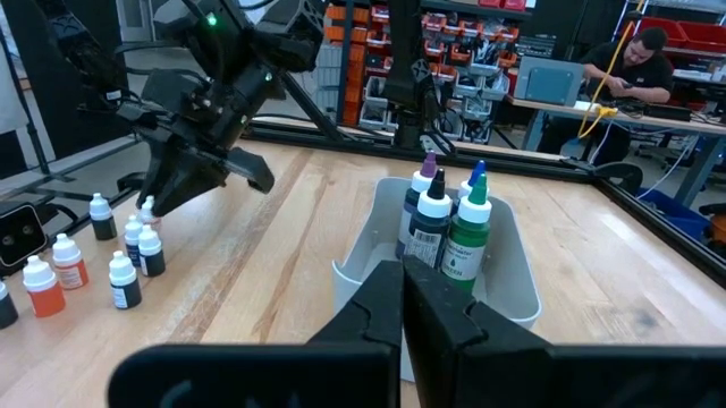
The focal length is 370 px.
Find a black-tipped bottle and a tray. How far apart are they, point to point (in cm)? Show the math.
Black-tipped bottle: pixel (427, 228), depth ≈ 32.2 cm
Tray: pixel (507, 290), depth ≈ 31.9 cm
Difference in the image plane ≈ 8.8 cm
Depth difference = 32.2 − 31.9 = 0.3 cm
Straight-line distance = √(difference in the image plane² + depth difference²) = √(8.8² + 0.3²) = 8.8 cm
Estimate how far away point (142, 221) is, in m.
0.366
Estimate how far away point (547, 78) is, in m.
2.067
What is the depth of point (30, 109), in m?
2.082
